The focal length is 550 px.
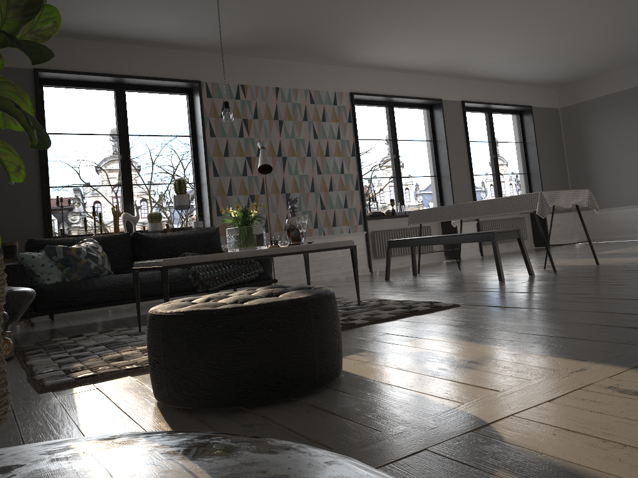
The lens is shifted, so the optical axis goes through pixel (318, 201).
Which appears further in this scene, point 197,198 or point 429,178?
point 429,178

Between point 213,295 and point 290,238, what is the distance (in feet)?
7.63

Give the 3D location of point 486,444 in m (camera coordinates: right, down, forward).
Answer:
(0.40, 0.58, 1.31)

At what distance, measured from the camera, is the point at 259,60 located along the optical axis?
286 inches

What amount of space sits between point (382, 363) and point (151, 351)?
92cm

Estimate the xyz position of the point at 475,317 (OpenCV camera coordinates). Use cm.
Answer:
(89, 66, 315)

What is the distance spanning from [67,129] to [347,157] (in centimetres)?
3184

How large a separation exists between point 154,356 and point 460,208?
187 inches

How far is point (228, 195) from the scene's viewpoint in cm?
680

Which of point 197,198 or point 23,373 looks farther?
point 197,198

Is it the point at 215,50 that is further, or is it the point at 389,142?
the point at 389,142

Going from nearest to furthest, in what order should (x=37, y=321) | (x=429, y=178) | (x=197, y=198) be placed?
(x=37, y=321) → (x=197, y=198) → (x=429, y=178)

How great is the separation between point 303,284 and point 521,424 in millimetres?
5618

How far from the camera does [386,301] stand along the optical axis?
4.08 metres

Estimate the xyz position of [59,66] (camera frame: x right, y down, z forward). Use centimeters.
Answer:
(-279, -145, 593)

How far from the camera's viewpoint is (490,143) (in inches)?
387

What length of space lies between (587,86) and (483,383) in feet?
32.3

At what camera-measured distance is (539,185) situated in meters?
10.1

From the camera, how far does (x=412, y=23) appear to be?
6.58 m

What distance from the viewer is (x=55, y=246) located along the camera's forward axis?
14.5 ft

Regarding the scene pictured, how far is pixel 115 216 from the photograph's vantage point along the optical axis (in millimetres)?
6118

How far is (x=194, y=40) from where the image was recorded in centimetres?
642

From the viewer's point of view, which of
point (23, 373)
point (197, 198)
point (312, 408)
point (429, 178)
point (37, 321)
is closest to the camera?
point (312, 408)
